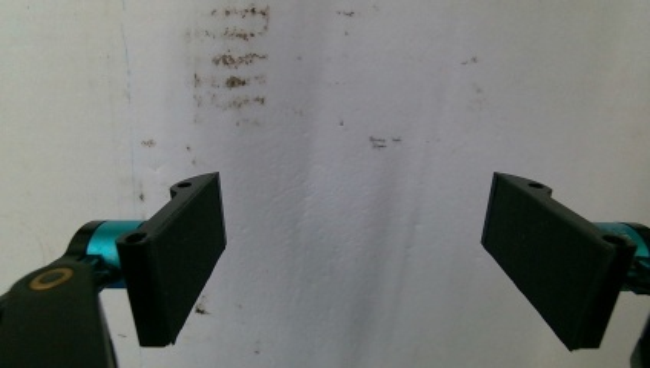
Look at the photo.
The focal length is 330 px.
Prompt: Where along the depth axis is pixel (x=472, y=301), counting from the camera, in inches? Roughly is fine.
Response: 7 in or so.

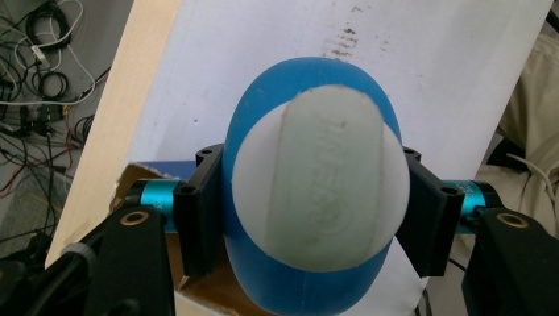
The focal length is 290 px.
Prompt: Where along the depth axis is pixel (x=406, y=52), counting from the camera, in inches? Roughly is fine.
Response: 16 in or so.

